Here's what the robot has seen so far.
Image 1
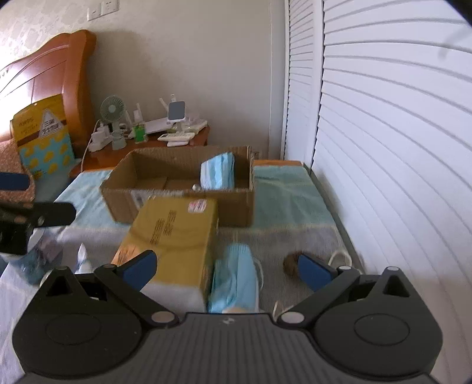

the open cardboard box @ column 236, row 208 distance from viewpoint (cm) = 28.4
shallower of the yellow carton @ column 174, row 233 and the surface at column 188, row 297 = surface at column 188, row 297
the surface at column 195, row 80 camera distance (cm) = 83.0
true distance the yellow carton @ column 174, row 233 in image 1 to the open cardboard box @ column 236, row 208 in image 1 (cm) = 9.6
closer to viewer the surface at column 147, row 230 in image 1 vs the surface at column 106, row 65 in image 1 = surface at column 147, row 230 in image 1
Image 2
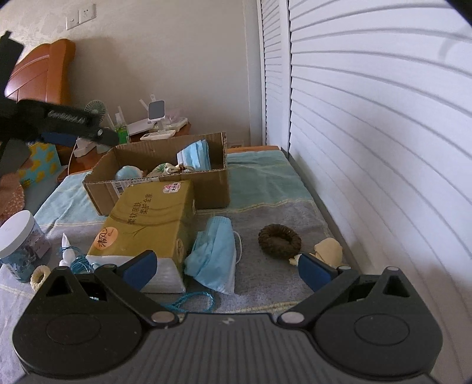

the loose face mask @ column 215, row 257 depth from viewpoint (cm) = 20.2
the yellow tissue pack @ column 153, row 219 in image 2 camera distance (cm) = 21.4
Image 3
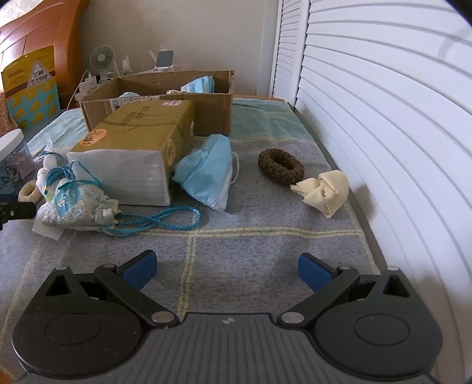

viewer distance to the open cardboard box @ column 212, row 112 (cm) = 26.0
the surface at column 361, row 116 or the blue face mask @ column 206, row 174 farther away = surface at column 361, row 116
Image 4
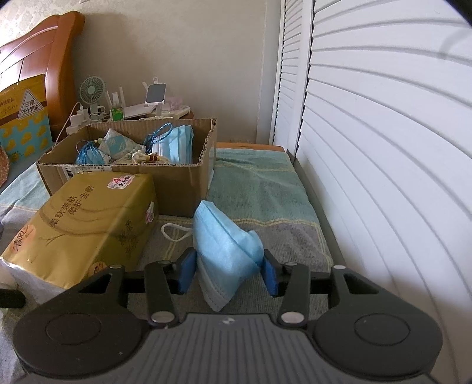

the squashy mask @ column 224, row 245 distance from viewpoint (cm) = 12.1
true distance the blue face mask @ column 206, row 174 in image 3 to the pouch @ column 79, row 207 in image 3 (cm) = 10.8
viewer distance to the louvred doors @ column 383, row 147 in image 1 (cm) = 19.8
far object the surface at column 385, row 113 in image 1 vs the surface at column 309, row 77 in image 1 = surface at column 309, row 77 in image 1
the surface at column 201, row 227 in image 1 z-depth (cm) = 22.5
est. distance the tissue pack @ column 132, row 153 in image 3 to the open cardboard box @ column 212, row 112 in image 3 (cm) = 14.2
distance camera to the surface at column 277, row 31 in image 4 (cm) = 62.6
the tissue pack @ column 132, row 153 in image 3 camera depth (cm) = 15.2
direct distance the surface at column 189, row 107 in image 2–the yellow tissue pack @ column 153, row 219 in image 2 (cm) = 83.1
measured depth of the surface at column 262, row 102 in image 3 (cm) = 40.5
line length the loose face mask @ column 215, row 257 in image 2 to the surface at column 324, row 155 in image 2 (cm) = 22.0
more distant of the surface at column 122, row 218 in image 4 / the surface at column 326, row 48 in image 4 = surface at column 326, row 48 in image 4
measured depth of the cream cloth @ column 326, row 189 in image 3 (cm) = 17.6
